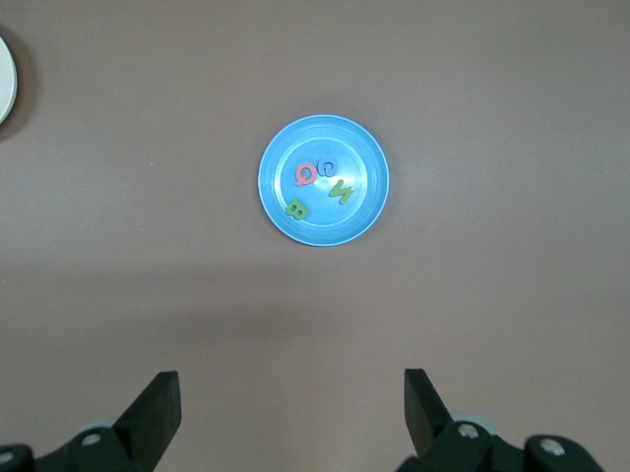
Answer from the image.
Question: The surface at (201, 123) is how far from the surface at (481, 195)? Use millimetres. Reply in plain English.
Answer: I'd say 454 millimeters.

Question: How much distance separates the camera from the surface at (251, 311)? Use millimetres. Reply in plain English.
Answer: 613 millimeters, roughly.

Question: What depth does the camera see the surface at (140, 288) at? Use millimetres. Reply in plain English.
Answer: Approximately 614 millimeters.

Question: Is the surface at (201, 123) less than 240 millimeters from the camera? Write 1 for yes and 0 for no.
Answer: 0

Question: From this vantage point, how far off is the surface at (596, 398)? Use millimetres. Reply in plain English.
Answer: 611 millimeters.

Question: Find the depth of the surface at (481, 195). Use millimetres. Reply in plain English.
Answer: Roughly 594 millimeters.

